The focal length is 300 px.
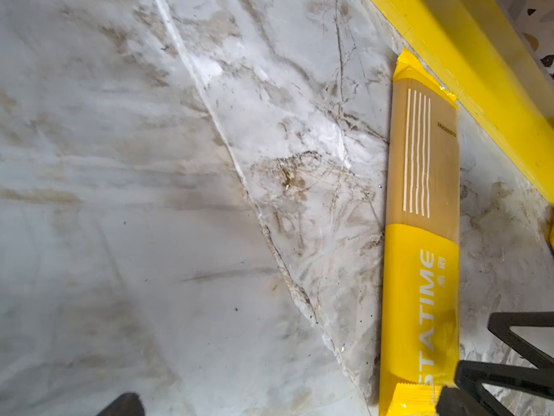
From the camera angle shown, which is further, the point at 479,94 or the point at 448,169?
the point at 479,94

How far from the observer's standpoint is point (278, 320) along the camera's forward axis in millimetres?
181

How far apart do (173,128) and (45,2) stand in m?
0.075

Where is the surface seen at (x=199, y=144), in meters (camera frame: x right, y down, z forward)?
(-0.044, -0.033, 0.183)

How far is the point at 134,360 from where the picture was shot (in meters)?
0.141

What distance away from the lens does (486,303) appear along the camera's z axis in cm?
29.7

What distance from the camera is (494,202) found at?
349 mm

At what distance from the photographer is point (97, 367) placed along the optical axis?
13.4 centimetres

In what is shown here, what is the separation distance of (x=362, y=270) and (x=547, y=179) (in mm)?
383

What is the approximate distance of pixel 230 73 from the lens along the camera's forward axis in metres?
0.204

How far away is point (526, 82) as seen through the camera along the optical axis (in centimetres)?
44.5

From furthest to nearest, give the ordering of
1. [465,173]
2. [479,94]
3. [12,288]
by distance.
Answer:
[479,94], [465,173], [12,288]

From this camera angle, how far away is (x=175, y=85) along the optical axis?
184mm

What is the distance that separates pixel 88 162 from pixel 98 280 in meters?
0.053

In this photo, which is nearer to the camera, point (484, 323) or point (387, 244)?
point (387, 244)

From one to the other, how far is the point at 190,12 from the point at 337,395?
24.5cm

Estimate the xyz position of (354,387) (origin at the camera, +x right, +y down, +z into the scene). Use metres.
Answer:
(0.053, 0.116, 0.197)

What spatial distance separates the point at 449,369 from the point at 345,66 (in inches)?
9.47

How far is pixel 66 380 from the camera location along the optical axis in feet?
0.420

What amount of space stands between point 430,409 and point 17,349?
237 mm

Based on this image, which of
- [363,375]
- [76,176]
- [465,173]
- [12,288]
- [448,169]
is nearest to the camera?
[12,288]

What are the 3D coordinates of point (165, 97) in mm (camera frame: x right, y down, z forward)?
(-62, -56, 179)

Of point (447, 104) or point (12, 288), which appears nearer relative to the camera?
point (12, 288)
